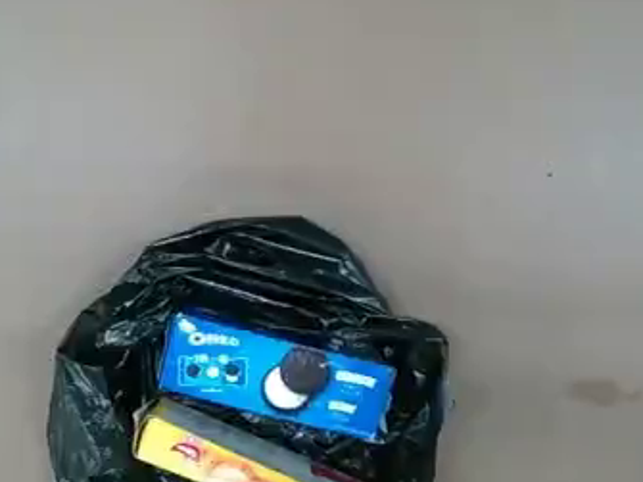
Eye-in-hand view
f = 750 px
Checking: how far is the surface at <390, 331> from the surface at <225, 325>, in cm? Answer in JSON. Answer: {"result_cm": 13.0}
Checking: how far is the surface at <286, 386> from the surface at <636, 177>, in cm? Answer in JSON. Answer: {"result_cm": 34.7}
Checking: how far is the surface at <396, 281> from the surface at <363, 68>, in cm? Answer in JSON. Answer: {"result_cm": 17.9}
